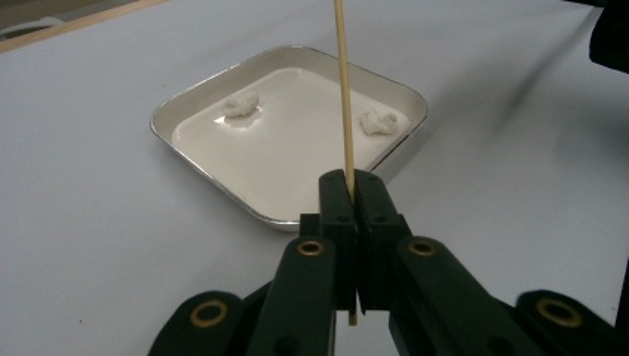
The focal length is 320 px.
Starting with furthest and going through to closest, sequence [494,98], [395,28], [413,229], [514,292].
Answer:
1. [395,28]
2. [494,98]
3. [413,229]
4. [514,292]

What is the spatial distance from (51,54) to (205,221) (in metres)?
0.281

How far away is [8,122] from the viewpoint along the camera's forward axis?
9.52 inches

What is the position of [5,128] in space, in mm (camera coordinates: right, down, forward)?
(-230, -37, 237)

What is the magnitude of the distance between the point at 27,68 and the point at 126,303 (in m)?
0.279

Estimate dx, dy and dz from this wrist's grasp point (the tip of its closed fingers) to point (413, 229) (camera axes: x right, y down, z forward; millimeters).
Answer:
(44, 20, 62)

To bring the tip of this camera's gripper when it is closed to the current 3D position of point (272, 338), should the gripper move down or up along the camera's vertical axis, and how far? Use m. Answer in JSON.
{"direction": "down", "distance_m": 0.017}

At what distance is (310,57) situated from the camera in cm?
27.9

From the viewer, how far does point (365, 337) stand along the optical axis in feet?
0.455

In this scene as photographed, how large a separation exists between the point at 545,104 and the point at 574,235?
127 mm

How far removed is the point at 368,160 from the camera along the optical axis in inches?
8.24

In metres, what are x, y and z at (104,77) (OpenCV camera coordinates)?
(-0.187, -0.090, 0.284)

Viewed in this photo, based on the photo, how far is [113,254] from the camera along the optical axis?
0.548 ft

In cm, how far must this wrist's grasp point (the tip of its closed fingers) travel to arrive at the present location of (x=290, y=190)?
8.3

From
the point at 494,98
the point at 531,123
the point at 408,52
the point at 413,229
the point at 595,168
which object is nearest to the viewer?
the point at 413,229

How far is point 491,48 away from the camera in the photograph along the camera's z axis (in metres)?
0.319

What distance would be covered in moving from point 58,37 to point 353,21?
0.318 meters

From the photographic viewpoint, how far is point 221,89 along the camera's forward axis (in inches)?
9.98

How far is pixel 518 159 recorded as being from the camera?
8.33 inches

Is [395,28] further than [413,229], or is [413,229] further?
[395,28]

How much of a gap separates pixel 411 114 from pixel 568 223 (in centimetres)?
11.5

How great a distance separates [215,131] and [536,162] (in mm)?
218

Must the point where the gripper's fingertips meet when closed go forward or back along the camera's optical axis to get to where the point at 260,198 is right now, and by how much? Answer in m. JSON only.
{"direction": "forward", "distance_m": 0.076}

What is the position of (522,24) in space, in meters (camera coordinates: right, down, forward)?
(0.231, -0.171, 0.354)

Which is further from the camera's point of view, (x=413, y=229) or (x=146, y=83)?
(x=146, y=83)

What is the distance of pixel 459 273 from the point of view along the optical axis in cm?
6.2

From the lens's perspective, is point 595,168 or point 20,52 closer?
point 595,168
